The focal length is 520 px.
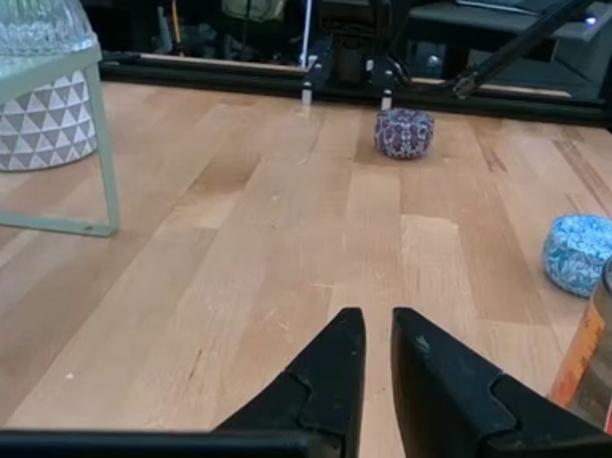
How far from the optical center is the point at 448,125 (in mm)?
669

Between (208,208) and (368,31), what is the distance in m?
0.354

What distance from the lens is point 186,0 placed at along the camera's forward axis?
273.7 cm

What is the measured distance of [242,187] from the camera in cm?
48.5

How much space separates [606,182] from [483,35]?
24.59 inches

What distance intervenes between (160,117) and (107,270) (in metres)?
0.329

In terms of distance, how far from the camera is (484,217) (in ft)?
1.496

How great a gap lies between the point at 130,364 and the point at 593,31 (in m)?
0.931

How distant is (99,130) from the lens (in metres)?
0.367

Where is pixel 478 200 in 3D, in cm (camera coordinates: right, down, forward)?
(16.4, -2.7, 48.4)

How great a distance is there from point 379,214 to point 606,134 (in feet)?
1.399

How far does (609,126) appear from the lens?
2.275 ft

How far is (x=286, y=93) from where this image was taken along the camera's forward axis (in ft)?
2.442

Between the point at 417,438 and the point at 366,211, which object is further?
the point at 366,211

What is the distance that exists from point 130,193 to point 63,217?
6.1 centimetres

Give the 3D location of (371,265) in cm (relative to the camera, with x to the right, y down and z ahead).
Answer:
(4.9, 2.7, 38.2)

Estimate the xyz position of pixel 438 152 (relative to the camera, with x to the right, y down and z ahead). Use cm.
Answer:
(15.2, -8.7, 58.7)

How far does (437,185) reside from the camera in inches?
20.02

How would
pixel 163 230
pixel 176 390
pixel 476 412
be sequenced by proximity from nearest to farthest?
pixel 476 412 < pixel 176 390 < pixel 163 230

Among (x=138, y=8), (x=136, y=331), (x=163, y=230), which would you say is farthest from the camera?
(x=138, y=8)

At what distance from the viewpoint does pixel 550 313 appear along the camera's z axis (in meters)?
0.342

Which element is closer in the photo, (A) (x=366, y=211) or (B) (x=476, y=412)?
(B) (x=476, y=412)

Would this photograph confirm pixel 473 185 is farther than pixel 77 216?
Yes
